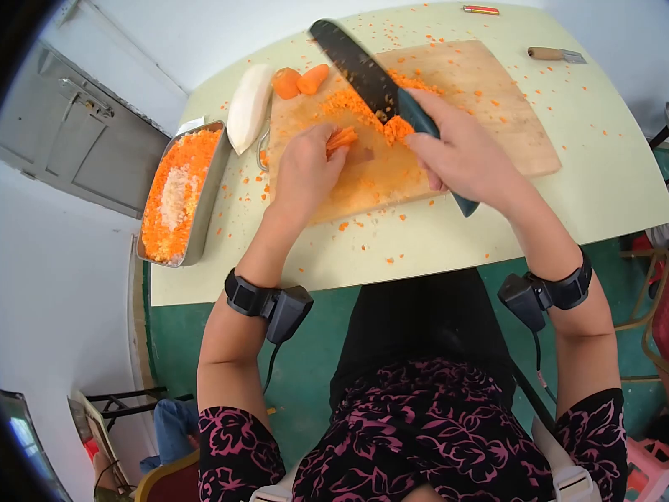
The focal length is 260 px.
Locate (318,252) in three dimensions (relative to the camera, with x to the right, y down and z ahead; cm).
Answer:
(-1.9, 0.2, 31.1)

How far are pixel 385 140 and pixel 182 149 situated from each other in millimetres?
373

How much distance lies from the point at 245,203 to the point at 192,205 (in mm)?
93

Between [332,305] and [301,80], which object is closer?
[301,80]

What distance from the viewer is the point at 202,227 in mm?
365

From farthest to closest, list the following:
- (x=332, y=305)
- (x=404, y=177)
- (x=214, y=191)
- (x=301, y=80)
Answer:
(x=332, y=305)
(x=214, y=191)
(x=301, y=80)
(x=404, y=177)

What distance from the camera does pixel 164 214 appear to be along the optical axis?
376mm

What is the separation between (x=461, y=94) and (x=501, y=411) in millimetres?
394

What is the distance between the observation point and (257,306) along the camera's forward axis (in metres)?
0.27

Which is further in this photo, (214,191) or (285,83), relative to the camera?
(214,191)

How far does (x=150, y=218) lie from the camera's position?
15.82 inches

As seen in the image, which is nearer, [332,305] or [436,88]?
[436,88]

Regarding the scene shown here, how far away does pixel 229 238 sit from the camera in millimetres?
364

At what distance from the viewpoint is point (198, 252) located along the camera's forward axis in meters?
0.37

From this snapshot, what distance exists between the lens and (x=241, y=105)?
348 mm

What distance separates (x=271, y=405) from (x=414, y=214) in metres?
1.15

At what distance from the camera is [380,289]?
1.785 feet

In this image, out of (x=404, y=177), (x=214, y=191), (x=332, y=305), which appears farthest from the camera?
(x=332, y=305)

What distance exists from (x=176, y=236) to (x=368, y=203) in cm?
28.9

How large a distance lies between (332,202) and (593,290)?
0.31 metres

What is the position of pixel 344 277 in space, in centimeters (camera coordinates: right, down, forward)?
(1.1, 3.0, 29.4)

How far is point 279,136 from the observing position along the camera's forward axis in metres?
0.35

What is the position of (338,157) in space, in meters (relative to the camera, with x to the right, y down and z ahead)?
(0.003, -0.106, 0.279)
